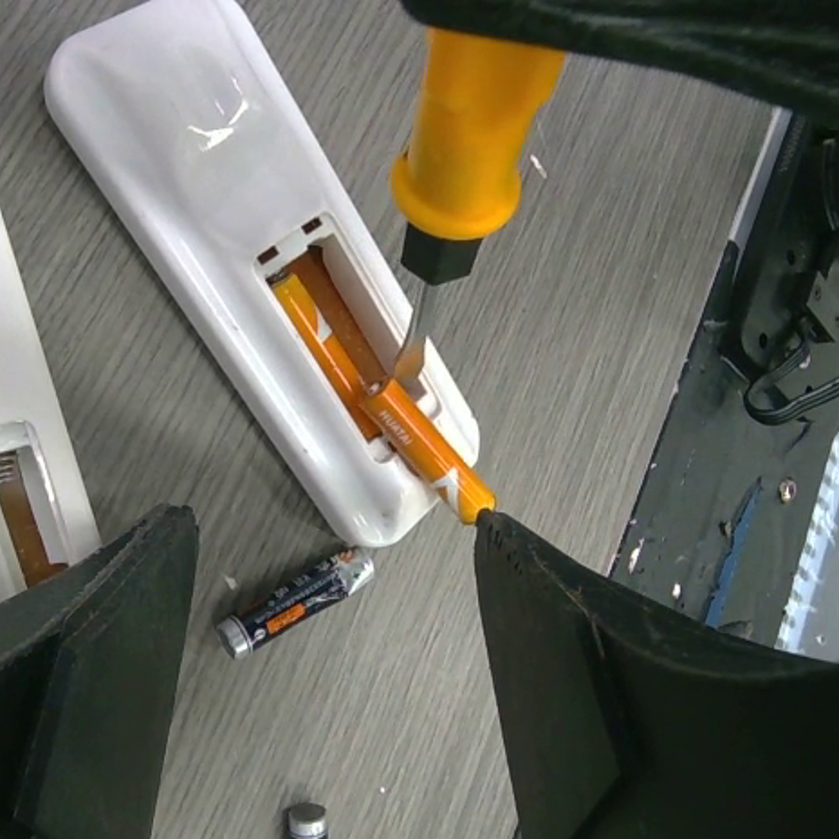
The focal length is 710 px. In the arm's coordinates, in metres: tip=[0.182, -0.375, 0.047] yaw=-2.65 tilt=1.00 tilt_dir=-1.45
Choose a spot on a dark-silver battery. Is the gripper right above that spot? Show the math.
Dark-silver battery: at (325, 585)
Where the gripper would land: (270, 513)
Error right in the picture ≈ 0.013 m
Error up in the picture ≈ -0.018 m
Picture right, in the arm's axes = (cos(yaw), sin(yaw)) = (cos(-2.65), sin(-2.65)) = (-0.882, -0.472)
Picture up, in the arm's axes = (-sin(yaw), cos(yaw)) = (0.472, -0.882)
Move = error right × picture right + error up × picture up = 0.013 × (-0.882, -0.472) + (-0.018) × (0.472, -0.882) = (-0.020, 0.010) m
New position = tip + move = (0.182, -0.375) + (-0.020, 0.010) = (0.162, -0.365) m
Distance to move = √((-0.020)² + 0.010²) = 0.022 m
Lined up (within 0.02 m)? 0.022 ≥ 0.02, so no
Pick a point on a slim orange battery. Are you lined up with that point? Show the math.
Slim orange battery: at (387, 405)
Where the gripper would land: (270, 513)
Error right in the picture ≈ 0.020 m
Error up in the picture ≈ 0.026 m
Picture right, in the arm's axes = (cos(yaw), sin(yaw)) = (cos(-2.65), sin(-2.65)) = (-0.882, -0.472)
Picture up, in the arm's axes = (-sin(yaw), cos(yaw)) = (0.472, -0.882)
Move = error right × picture right + error up × picture up = 0.020 × (-0.882, -0.472) + 0.026 × (0.472, -0.882) = (-0.005, -0.032) m
New position = tip + move = (0.182, -0.375) + (-0.005, -0.032) = (0.177, -0.407) m
Distance to move = √((-0.005)² + (-0.032)²) = 0.032 m
Lined up (within 0.02 m)? 0.032 ≥ 0.02, so no
